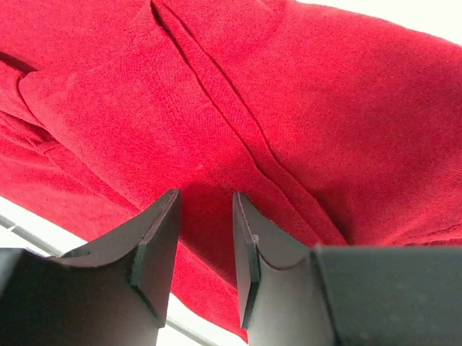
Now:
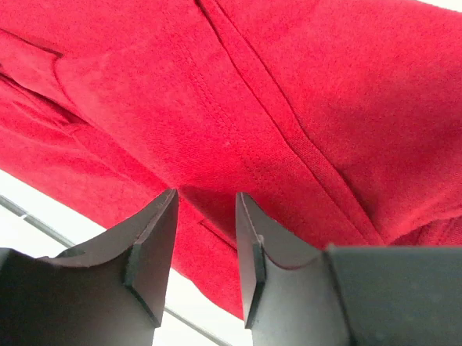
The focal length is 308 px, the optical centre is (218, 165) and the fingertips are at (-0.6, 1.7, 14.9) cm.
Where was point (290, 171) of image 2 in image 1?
[265, 194]
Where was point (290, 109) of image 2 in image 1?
[261, 134]
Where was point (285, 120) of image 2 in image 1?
[256, 145]
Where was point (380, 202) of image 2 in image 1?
[354, 226]
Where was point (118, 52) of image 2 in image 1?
[84, 72]
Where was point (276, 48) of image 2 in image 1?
[242, 70]
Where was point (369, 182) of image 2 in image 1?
[342, 206]
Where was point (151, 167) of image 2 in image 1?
[123, 193]
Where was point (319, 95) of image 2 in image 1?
[287, 119]
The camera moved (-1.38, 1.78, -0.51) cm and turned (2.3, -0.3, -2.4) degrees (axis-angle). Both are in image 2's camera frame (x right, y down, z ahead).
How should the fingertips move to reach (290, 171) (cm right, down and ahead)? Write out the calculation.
Same point in image 1: (265, 194)
Lens distortion: small
Without the rotation = (265, 194) rotated by (-2.3, 0.3, 2.4) degrees = (265, 209)
Parallax in y = 209 − 171 = 38 px
Pixels from centre = 209 − 165 = 44 px
Depth = (focal length × move down − pixels from centre × move ahead) ÷ parallax = (308 × 1.78 − 44 × (-0.51)) ÷ 38 = (548.24 − (-22.44)) ÷ 38 = 570.68 ÷ 38 = 15.0 cm
Right of the camera = (x − centre x) × depth ÷ focal length = (290 − 218) × 15.0 ÷ 308 = 3.5 cm
Down from the camera = (y − centre y) × depth ÷ focal length = (171 − 165) × 15.0 ÷ 308 = 0.3 cm
From the fingertips = (right, down, depth) − fingertips = (3.5, 0.3, 15.0) − (-0.6, 1.7, 14.9) = (4.1, -1.4, 0.1) cm
If I closed now, would that point be between the fingertips? maybe
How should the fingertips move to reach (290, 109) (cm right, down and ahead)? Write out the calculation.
Same point in image 1: (261, 134)
Lens distortion: small
Without the rotation = (261, 134) rotated by (-2.3, 0.3, 2.4) degrees = (264, 148)
Parallax in y = 148 − 109 = 39 px
Pixels from centre = 148 − 165 = -17 px
Depth = (focal length × move down − pixels from centre × move ahead) ÷ parallax = (308 × 1.78 − (-17) × (-0.51)) ÷ 39 = (548.24 − 8.67) ÷ 39 = 539.57 ÷ 39 = 13.8 cm
Right of the camera = (x − centre x) × depth ÷ focal length = (290 − 218) × 13.8 ÷ 308 = 3.2 cm
Down from the camera = (y − centre y) × depth ÷ focal length = (109 − 165) × 13.8 ÷ 308 = -2.5 cm
From the fingertips = (right, down, depth) − fingertips = (3.2, -2.5, 13.8) − (-0.6, 1.7, 14.9) = (3.8, -4.2, -1.1) cm
If I closed now, would that point be between the fingertips? no
